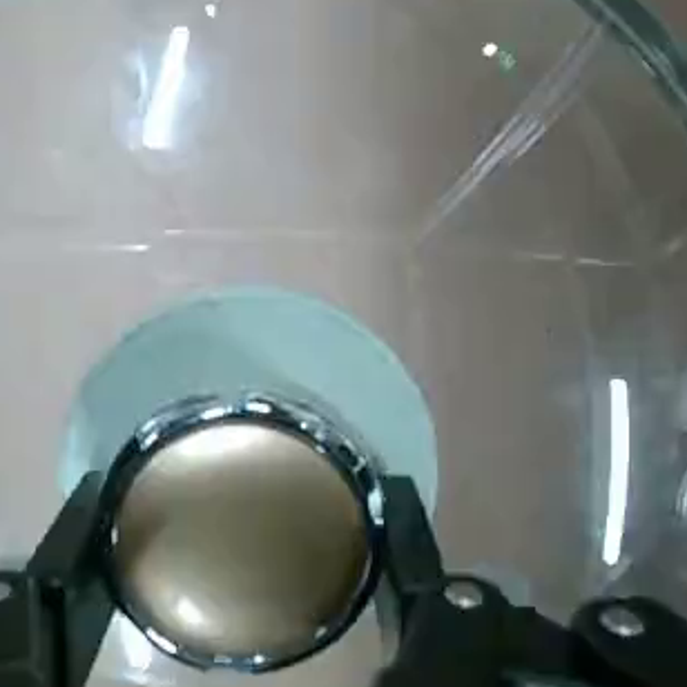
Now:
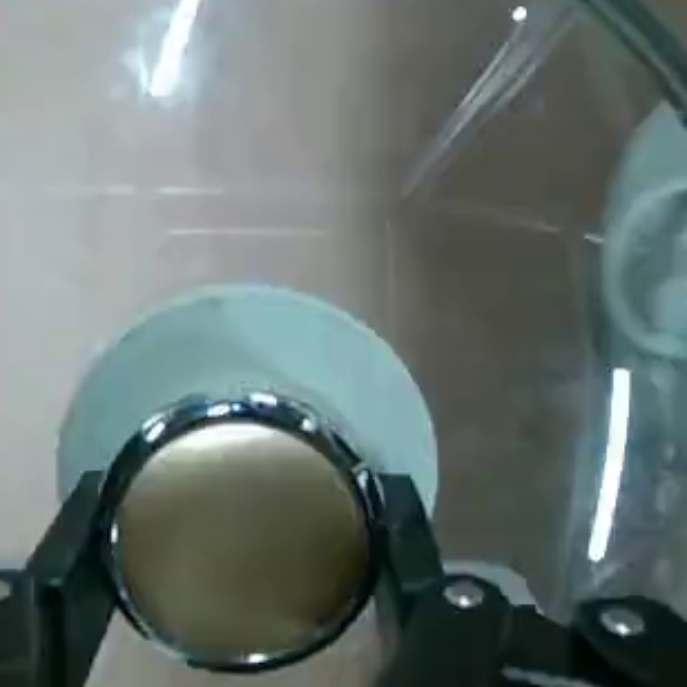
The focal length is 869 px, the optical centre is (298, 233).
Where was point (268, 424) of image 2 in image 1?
moved
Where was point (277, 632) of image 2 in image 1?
moved
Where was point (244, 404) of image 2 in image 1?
moved
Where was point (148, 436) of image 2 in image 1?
moved
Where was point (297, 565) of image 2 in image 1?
moved
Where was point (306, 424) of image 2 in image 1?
moved
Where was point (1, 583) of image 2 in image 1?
on the gripper
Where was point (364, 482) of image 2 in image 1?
moved
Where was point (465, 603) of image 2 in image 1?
on the gripper
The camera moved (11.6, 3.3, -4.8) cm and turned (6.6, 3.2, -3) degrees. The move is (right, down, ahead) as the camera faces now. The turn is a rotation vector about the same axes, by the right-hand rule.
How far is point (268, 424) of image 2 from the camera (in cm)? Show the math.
In image 1: it moved, so can't triangulate
Depth by eye ≈ 13.1 cm
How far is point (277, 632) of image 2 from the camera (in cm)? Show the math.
In image 1: it moved, so can't triangulate
Depth by eye ≈ 12.9 cm
